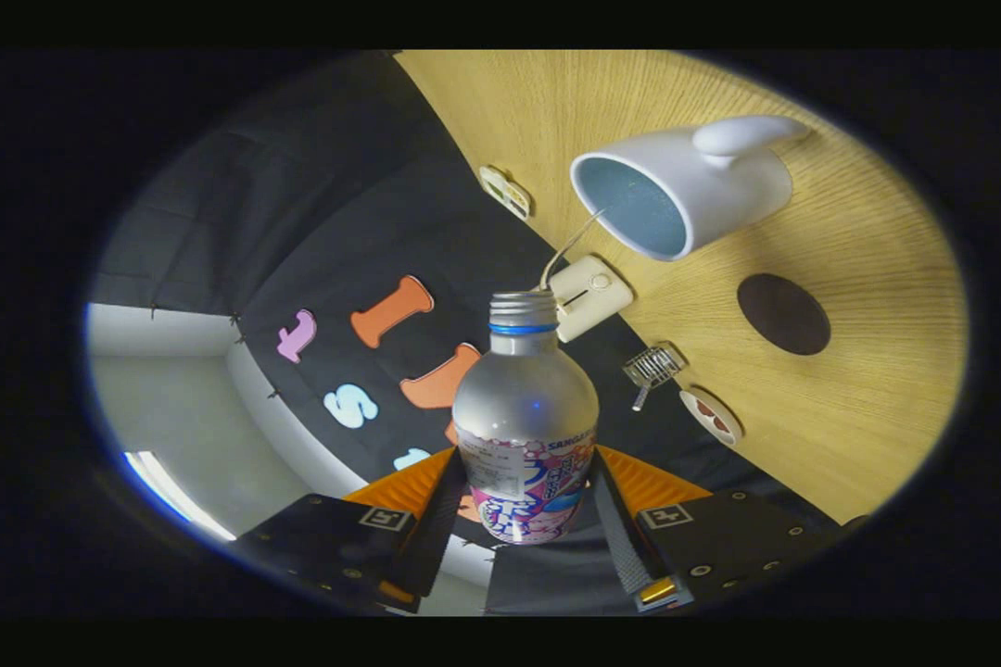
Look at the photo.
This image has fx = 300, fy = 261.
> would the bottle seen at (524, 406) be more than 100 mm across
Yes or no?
No
